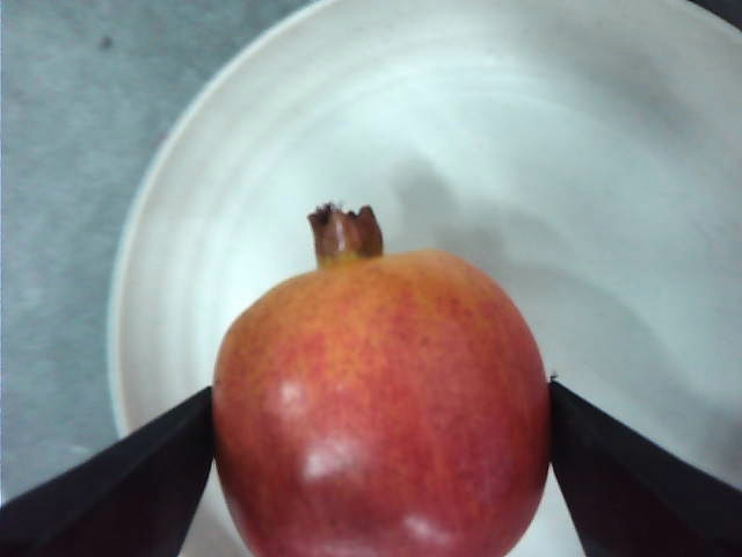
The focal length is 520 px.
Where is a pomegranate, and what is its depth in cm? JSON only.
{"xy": [383, 393], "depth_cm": 8.7}
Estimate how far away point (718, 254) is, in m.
0.142
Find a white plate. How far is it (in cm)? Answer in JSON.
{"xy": [552, 142], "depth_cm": 15.1}
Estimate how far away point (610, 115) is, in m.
0.146
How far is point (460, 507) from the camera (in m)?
0.087
